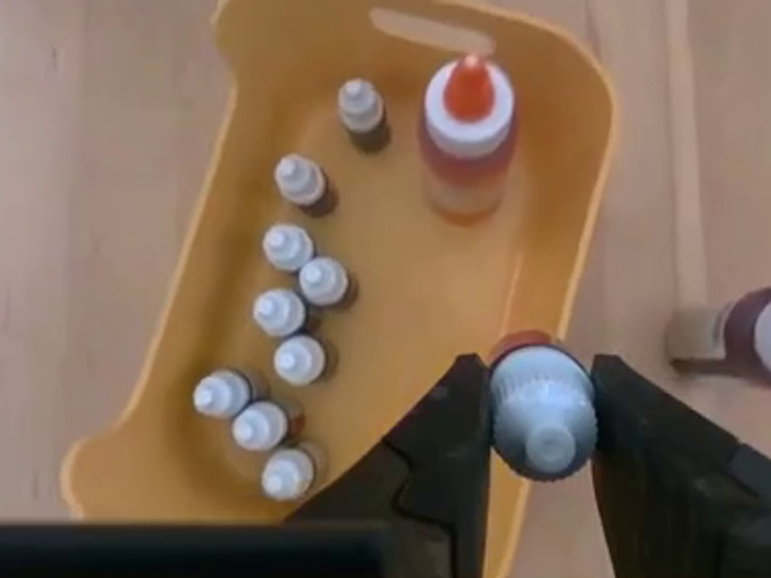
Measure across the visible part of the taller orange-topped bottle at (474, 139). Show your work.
Real size ≈ 3.1 cm
Endpoints: (419, 139), (515, 139)
Size in the image = 515 - 419 = 96 px
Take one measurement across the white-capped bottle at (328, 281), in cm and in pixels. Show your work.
Real size ≈ 2.2 cm
Endpoints: (298, 281), (353, 281)
Size in the image = 353 - 298 = 55 px
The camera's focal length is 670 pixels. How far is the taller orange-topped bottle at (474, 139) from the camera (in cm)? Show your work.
Distance from the camera = focal length * real size / size in the image = 670 * 3.1 / 96 = 21.6 cm
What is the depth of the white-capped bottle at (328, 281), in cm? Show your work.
Distance from the camera = focal length * real size / size in the image = 670 * 2.2 / 55 = 26.8 cm
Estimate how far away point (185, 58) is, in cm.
30.7
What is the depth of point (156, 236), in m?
0.30
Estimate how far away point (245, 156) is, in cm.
26.7
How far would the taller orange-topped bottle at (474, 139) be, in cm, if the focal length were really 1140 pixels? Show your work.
Distance from the camera = focal length * real size / size in the image = 1140 * 3.1 / 96 = 36.8 cm
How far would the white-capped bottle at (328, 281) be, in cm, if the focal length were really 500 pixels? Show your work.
Distance from the camera = focal length * real size / size in the image = 500 * 2.2 / 55 = 20.0 cm
